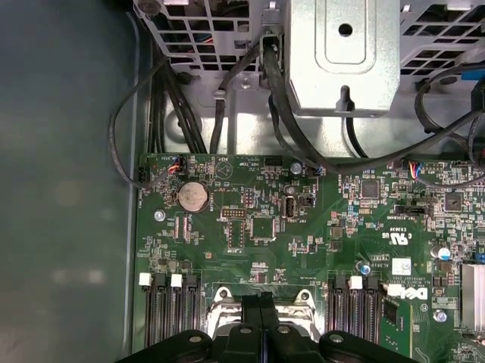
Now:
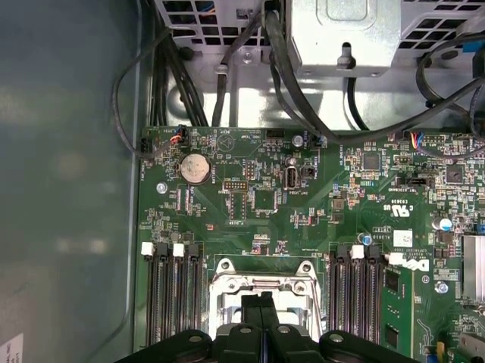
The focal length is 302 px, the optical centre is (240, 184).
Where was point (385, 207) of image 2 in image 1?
[383, 235]
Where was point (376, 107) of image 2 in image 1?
[375, 132]
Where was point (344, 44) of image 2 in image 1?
[343, 88]
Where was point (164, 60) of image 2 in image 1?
[161, 84]
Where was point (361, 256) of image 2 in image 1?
[360, 287]
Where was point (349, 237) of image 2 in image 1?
[348, 266]
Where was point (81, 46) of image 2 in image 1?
[77, 85]
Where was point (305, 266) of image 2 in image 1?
[303, 294]
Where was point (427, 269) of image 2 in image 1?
[425, 297]
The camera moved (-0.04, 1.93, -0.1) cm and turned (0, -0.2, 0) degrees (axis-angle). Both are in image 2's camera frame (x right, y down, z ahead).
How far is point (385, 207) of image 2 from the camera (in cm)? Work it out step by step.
In image 1: (383, 235)
Lens distortion: small
Without the rotation = (383, 235) rotated by (0, 0.2, 0) degrees = (384, 235)
Disparity in y = 235 − 207 = 28 px
Pixels from centre = 235 − 184 = 51 px
Depth = (focal length × move down − pixels from centre × move ahead) ÷ disparity = (302 × 1.93 − 51 × (-0.1)) ÷ 28 = (582.86 − (-5.1)) ÷ 28 = 587.96 ÷ 28 = 21.0 cm
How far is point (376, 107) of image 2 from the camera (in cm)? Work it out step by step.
In image 1: (375, 132)
Lens distortion: small
Without the rotation = (375, 132) rotated by (0, 0.2, 0) degrees = (376, 132)
Disparity in y = 132 − 107 = 25 px
Pixels from centre = 132 − 184 = -52 px
Depth = (focal length × move down − pixels from centre × move ahead) ÷ disparity = (302 × 1.93 − (-52) × (-0.1)) ÷ 25 = (582.86 − 5.2) ÷ 25 = 577.66 ÷ 25 = 23.1 cm
